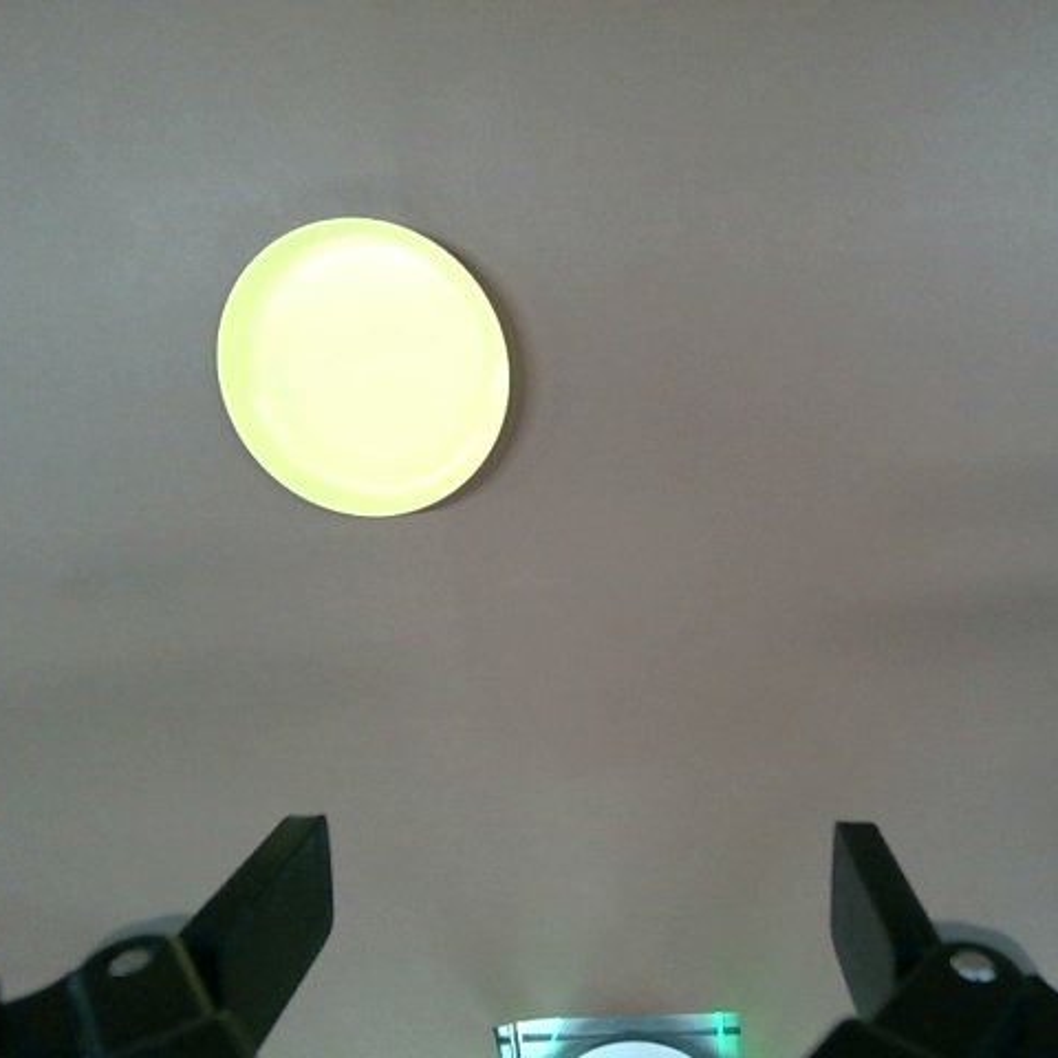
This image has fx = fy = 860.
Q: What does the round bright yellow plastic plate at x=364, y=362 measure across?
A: 18.2 cm
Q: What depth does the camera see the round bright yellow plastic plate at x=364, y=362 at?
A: 54.3 cm
